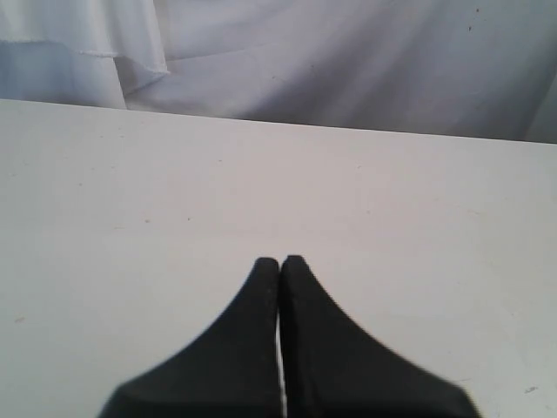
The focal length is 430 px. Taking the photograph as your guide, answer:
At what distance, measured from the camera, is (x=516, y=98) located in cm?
85.2

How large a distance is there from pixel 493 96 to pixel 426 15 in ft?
0.699

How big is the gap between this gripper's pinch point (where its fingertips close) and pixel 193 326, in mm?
247

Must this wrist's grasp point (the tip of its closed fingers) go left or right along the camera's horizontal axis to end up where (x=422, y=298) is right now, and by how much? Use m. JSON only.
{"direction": "right", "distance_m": 0.128}

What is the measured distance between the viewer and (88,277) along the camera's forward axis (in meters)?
0.385

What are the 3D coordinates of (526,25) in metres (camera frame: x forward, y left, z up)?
(0.792, -0.456, 0.300)

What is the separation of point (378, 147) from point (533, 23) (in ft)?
1.392

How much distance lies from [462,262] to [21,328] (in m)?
0.394

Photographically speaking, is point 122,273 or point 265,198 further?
point 265,198

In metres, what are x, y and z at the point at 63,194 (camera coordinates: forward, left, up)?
(0.495, 0.244, -0.006)

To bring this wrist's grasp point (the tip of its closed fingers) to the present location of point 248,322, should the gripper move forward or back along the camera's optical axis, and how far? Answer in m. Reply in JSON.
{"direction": "back", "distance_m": 0.040}

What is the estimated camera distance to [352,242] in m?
0.444

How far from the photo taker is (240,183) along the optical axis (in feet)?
1.751

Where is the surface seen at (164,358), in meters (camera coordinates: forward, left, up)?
(0.318, 0.083, -0.124)

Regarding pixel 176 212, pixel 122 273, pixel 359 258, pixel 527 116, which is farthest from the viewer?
pixel 527 116

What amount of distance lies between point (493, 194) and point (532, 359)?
25.2 centimetres

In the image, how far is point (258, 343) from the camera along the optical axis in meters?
0.072

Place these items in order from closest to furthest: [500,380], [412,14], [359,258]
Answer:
[500,380] → [359,258] → [412,14]

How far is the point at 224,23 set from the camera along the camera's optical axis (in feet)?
2.686

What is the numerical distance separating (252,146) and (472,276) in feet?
1.110

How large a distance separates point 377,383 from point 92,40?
845 millimetres

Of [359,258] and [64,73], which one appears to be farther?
[64,73]

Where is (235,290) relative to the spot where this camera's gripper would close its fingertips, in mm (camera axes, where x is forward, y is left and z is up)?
(260, 38, -57)

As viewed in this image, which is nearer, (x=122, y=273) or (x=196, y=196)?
(x=122, y=273)

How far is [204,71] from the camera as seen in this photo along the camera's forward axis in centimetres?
86.3

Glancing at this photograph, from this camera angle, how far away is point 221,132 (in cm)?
65.8

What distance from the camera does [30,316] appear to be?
34.6cm
